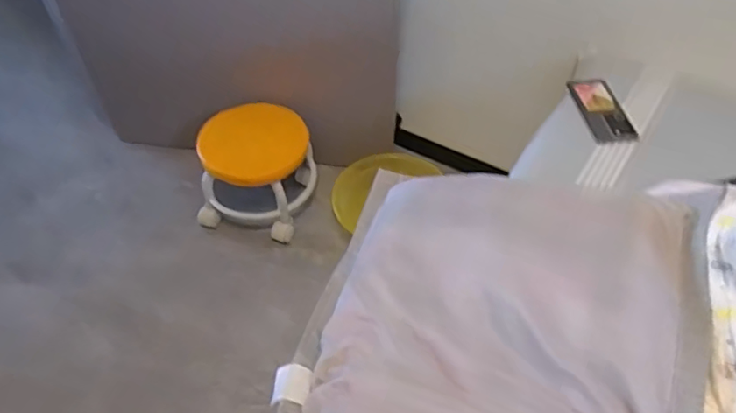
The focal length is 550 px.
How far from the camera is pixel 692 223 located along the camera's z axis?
665 mm

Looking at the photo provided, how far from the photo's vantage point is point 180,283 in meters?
1.35

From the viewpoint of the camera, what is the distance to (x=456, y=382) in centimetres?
59.8

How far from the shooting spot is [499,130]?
1.40m

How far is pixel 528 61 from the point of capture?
1340 mm

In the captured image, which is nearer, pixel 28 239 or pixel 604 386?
pixel 604 386

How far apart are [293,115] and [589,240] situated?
2.690 ft

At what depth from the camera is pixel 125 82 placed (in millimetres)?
1521

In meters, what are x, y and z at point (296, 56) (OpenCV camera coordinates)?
(-0.168, -0.354, 1.302)

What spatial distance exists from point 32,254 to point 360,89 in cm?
91.8

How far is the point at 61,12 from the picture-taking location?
1405 millimetres

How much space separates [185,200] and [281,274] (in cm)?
36.5

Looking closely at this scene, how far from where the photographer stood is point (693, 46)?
118.9 cm

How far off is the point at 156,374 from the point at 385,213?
0.73 m

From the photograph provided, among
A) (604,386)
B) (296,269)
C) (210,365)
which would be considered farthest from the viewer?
(296,269)

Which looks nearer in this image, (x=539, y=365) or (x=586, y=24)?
(x=539, y=365)

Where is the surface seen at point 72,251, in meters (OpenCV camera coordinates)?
(-0.748, 0.114, 1.397)

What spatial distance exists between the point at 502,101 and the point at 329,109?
0.43 meters

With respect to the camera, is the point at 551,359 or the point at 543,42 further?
the point at 543,42

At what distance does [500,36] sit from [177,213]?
934 mm

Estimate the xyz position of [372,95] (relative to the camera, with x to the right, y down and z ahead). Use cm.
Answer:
(1.1, -26.0, 129.7)

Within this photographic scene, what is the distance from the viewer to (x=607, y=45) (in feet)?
4.18

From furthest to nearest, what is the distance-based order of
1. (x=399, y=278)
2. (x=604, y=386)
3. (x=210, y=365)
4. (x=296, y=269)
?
(x=296, y=269) → (x=210, y=365) → (x=399, y=278) → (x=604, y=386)
